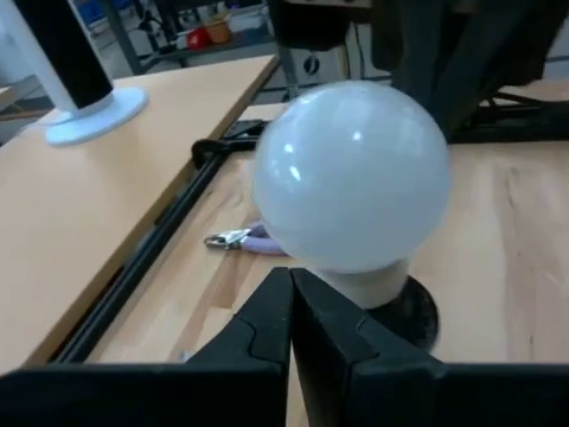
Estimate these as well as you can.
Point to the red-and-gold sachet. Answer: The camera can't see the red-and-gold sachet from here.
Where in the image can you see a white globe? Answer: 353,176
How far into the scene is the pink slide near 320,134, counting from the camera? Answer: I can't tell, because I don't see any pink slide.
